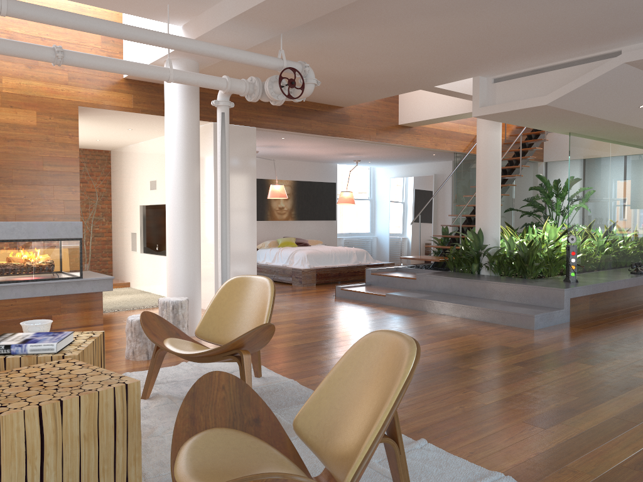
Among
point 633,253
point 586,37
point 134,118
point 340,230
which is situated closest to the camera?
point 586,37

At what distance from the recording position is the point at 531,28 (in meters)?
4.62

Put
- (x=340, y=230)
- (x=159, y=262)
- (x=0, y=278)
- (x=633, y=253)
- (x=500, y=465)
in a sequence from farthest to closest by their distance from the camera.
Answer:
(x=340, y=230)
(x=633, y=253)
(x=159, y=262)
(x=0, y=278)
(x=500, y=465)

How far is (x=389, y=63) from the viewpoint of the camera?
5675 mm

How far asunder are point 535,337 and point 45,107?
17.2ft

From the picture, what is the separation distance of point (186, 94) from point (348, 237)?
320 inches

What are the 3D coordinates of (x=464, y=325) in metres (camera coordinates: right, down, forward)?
(1.52, 0.89, 5.88)

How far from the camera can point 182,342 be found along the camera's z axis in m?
3.46

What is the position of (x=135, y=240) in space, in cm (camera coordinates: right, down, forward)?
(-289, -1, 865)

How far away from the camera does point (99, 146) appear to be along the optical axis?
887 cm

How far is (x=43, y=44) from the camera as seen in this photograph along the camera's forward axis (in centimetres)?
543

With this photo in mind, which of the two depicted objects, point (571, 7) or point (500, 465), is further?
point (571, 7)

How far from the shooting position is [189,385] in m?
3.77

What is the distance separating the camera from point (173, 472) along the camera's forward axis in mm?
1710

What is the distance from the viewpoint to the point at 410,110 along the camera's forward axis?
8417mm

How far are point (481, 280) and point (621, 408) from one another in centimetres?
356

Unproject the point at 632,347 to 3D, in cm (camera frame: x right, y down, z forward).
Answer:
(272, 93, 489)

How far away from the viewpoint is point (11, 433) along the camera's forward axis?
176 cm

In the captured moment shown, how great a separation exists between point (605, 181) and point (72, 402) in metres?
8.00

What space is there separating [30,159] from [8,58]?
0.94 meters

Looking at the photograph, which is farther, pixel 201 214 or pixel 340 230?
pixel 340 230

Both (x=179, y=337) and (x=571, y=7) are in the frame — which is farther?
(x=571, y=7)

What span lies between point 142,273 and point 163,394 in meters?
5.23
